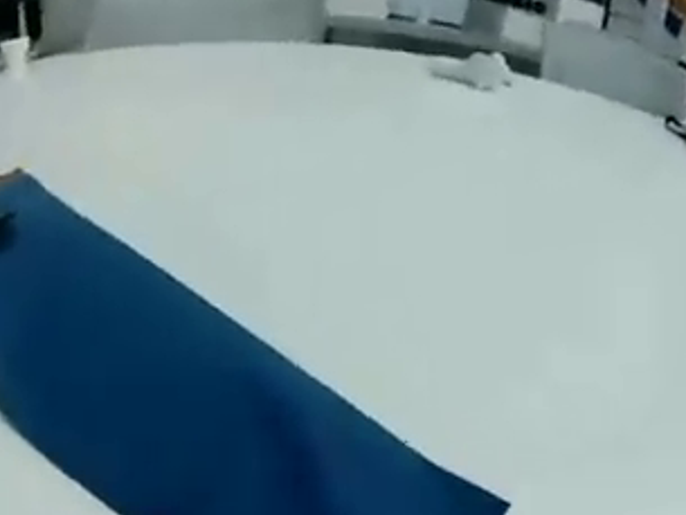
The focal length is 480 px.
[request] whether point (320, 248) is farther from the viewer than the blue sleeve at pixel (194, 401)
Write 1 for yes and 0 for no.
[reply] 1
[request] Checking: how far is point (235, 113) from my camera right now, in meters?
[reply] Around 0.518 meters.
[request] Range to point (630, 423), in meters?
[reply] Around 0.202 meters.
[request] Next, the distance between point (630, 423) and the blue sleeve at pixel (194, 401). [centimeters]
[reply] Around 21.6 centimeters.
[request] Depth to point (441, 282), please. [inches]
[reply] Around 11.1 inches.
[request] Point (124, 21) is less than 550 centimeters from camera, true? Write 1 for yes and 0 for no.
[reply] 1
